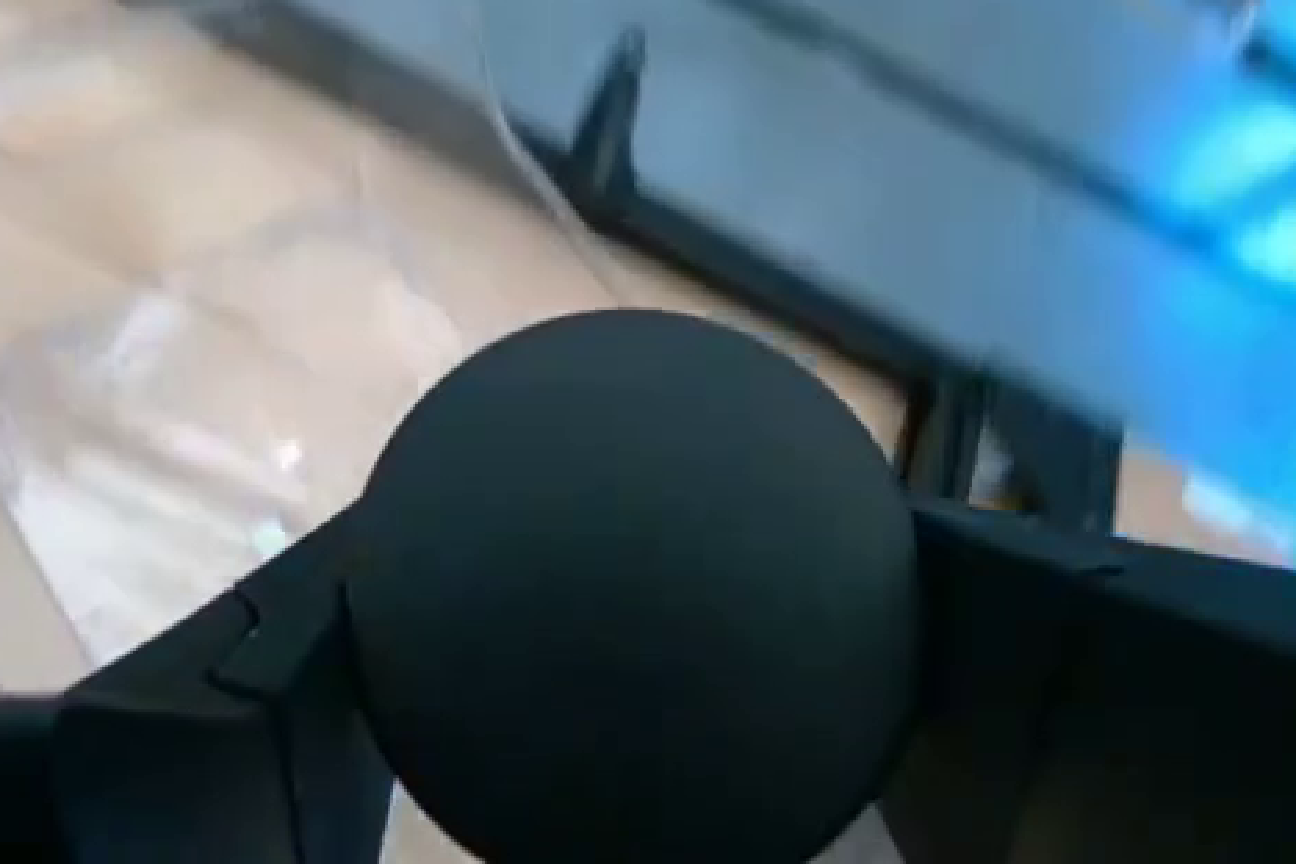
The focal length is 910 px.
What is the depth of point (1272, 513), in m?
0.391
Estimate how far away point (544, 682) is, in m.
0.068
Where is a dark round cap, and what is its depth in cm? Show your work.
Position in the image: (635, 574)
Endpoints: (350, 587), (915, 587)
Apparent size = 915 - 350 = 565 px
Real size ≈ 4.6 cm
Depth = focal length × real size / apparent size = 910 × 4.6 / 565 = 7.4 cm
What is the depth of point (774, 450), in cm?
7.4
